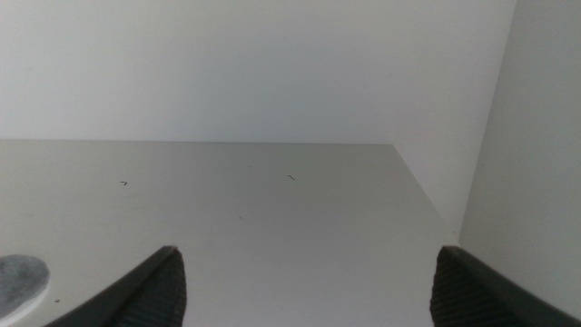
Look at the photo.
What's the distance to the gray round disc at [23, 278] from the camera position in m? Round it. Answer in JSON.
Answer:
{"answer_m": 0.35}
